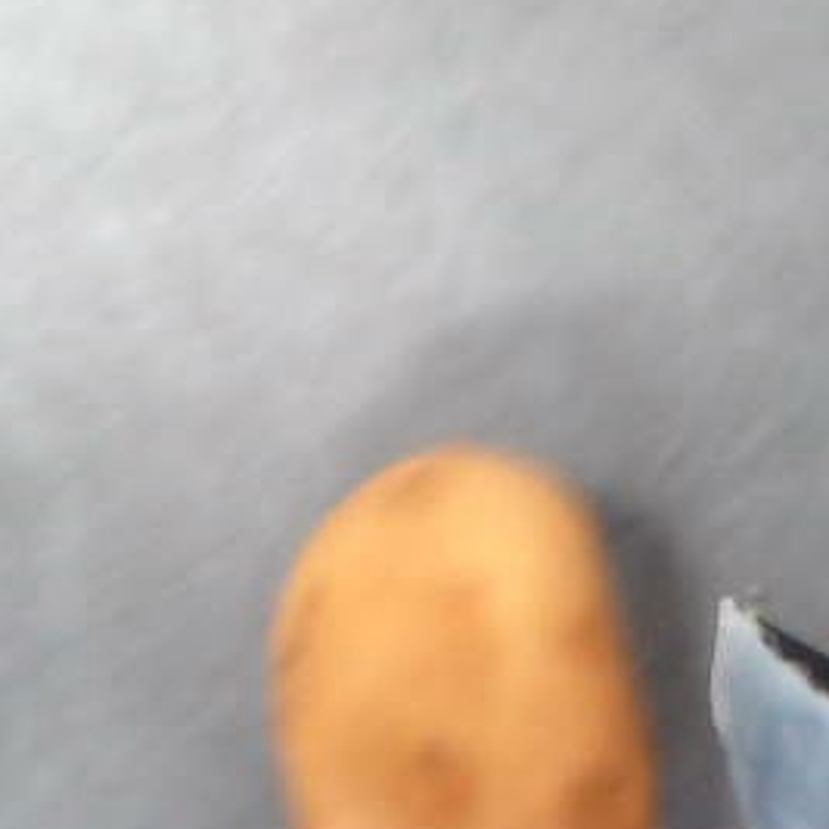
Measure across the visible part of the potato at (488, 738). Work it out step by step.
Physical span ≈ 5.9 cm
Edge pixels: (285, 775), (639, 712)
Apparent span = √((639 − 285)² + (775 − 712)²) = 360 px
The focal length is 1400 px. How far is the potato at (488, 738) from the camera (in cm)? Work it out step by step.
Depth = focal length × physical span / apparent span = 1400 × 5.9 / 360 = 22.9 cm
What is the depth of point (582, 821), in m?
0.215
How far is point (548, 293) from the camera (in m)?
0.305
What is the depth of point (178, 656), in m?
0.299
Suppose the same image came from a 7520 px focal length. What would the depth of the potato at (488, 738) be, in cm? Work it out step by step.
Depth = focal length × physical span / apparent span = 7520 × 5.9 / 360 = 123.2 cm
